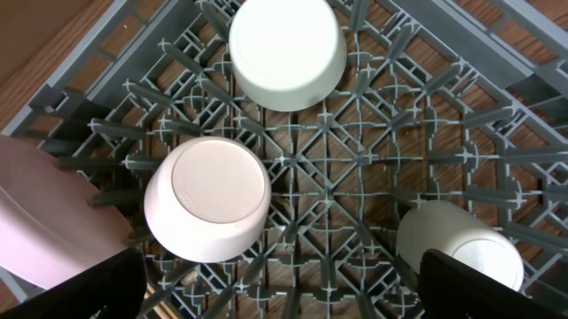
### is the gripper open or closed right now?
the gripper is open, with its two dark fingers far apart.

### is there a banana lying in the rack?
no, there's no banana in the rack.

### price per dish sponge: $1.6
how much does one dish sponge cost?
one dish sponge costs $1.6.

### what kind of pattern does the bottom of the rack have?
it has an open lattice of crisscrossing grey bars.

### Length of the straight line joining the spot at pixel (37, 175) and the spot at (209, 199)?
0.136 m.

